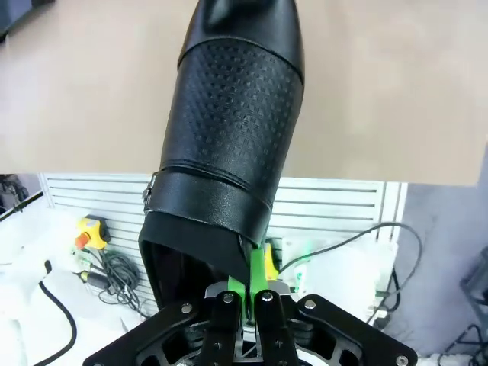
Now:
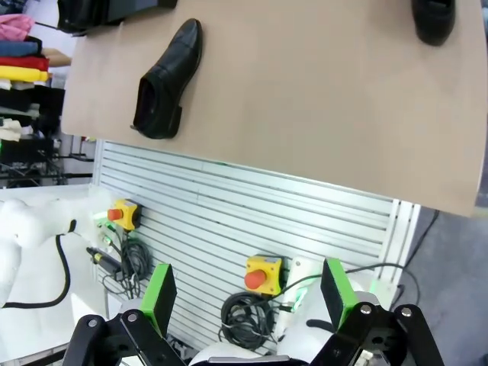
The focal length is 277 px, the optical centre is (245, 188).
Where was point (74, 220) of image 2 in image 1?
[47, 261]
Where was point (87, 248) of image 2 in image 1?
[71, 273]
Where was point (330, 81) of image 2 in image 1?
hidden
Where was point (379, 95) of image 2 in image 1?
[356, 58]
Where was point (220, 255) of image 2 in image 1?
hidden
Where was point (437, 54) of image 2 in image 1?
out of view
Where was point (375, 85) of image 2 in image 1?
[349, 45]
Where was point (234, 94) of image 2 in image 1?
[160, 90]
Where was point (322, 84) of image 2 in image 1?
hidden
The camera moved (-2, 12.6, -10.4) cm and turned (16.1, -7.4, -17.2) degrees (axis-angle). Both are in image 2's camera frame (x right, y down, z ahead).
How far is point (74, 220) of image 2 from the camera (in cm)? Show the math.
Match in image 1: (47, 261)
Lens distortion: too large to triangulate
Estimated depth: about 76.3 cm
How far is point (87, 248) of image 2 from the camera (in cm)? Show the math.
Match in image 1: (71, 273)
Lens distortion: too large to triangulate
Estimated depth: about 101.1 cm
